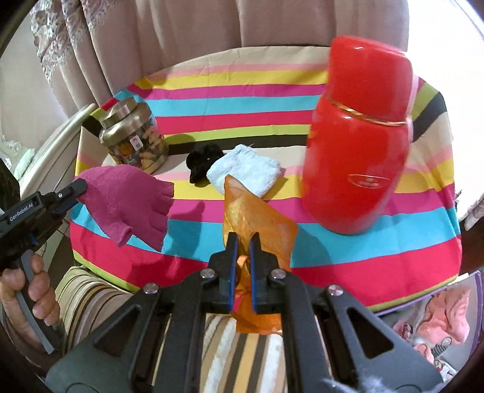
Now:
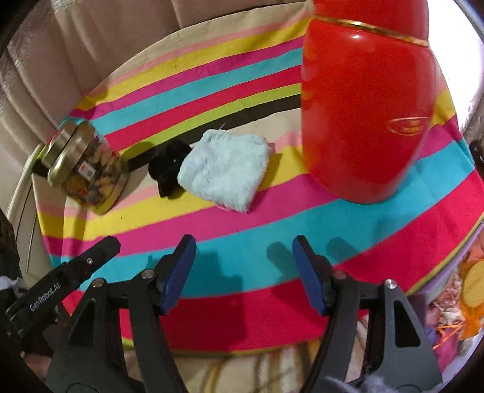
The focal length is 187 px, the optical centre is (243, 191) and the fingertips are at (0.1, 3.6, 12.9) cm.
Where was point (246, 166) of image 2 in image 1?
[258, 180]
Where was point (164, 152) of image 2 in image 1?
[202, 150]
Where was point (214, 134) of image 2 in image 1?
[244, 149]
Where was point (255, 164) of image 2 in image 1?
[265, 180]
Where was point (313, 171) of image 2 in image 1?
[304, 198]
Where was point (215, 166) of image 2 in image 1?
[237, 173]
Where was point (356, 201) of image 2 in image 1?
[328, 228]
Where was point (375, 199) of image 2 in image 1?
[343, 231]
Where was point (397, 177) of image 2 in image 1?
[362, 219]
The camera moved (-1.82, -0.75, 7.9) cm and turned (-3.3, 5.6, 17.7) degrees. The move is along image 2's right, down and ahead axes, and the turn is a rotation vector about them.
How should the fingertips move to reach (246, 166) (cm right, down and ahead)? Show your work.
In image 1: (258, 180)
Lens distortion: small
With the camera's turn undone = (258, 180) rotated by (3.3, -5.6, -17.7) degrees = (234, 168)
Disparity in x = 234 - 246 = -12 px
Pixels from centre = 234 - 243 = -9 px
Depth = (focal length × move right - pixels from centre × move ahead) / disparity = (187 × (-1.82) - (-9) × 7.9) / (-12) = (-340.34 - (-71.1)) / (-12) = -269.24 / (-12) = 22.4 cm
Right of the camera = (x - centre x) × depth / focal length = (246 - 243) × 22.4 / 187 = 0.4 cm
Down from the camera = (y - centre y) × depth / focal length = (166 - 191) × 22.4 / 187 = -3.0 cm
Offset = (right, down, depth) - fingertips = (0.4, -3.0, 22.4) - (0.1, 3.6, 12.9) = (0.3, -6.6, 9.5) cm
Between the fingers? no
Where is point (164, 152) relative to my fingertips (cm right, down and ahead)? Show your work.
In image 1: (202, 150)
Lens distortion: small
With the camera's turn undone = (202, 150) rotated by (3.3, -5.6, -17.7) degrees = (169, 155)
Disparity in x = 169 - 164 = 5 px, too small to triangulate
Estimated depth ≈ 25.8 cm
Right of the camera ≈ -11.9 cm
Down from the camera ≈ -5.9 cm
Offset = (right, down, depth) - fingertips = (-11.9, -5.9, 25.8) - (0.1, 3.6, 12.9) = (-12.0, -9.5, 12.9) cm
Between the fingers? no
